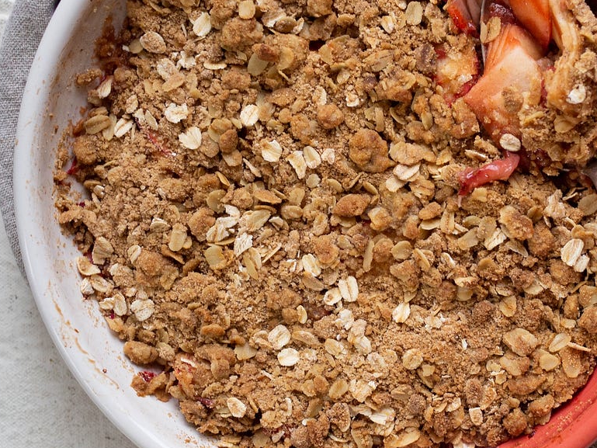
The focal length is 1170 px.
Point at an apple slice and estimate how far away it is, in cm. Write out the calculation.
Position in the image: (508, 80)
Edge pixels: (491, 137), (522, 28)
Size in the image = √((522 - 491)² + (137 - 28)²) = 113 px
Actual size ≈ 4.3 cm
Depth = focal length · actual size / size in the image = 1170 · 4.3 / 113 = 44.5 cm
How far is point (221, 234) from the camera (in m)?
0.46
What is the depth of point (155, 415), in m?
0.46
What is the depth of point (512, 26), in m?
0.45
